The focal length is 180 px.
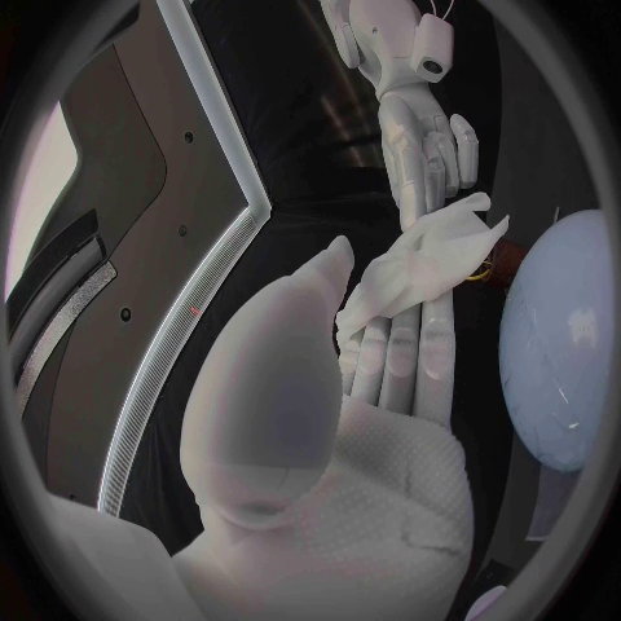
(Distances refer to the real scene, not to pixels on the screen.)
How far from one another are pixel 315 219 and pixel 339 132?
20.10 inches

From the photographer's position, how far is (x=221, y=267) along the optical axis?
1.240 metres

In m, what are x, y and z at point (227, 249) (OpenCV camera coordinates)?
(-0.665, -0.389, 1.243)

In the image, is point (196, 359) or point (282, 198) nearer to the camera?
point (196, 359)

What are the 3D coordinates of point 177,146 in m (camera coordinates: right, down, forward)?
(-0.885, -0.867, 0.755)

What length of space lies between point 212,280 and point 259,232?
1.714ft

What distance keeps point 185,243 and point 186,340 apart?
1.859ft

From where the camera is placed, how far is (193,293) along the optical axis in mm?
1095

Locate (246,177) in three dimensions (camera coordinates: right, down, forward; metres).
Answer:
(-0.545, -0.883, 1.235)

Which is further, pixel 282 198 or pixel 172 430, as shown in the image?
pixel 282 198

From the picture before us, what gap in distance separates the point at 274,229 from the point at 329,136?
27.88 inches

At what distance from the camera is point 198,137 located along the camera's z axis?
0.840 metres

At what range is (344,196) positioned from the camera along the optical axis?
3.695 feet

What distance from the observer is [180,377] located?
38.42 inches

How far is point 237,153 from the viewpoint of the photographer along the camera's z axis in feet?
3.630

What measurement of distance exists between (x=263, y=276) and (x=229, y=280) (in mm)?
351

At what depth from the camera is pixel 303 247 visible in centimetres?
108.9

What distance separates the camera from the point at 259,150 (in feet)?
3.848

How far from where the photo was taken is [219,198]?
1.104 m

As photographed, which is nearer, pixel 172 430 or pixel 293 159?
pixel 172 430

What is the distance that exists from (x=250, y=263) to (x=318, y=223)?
0.555 meters
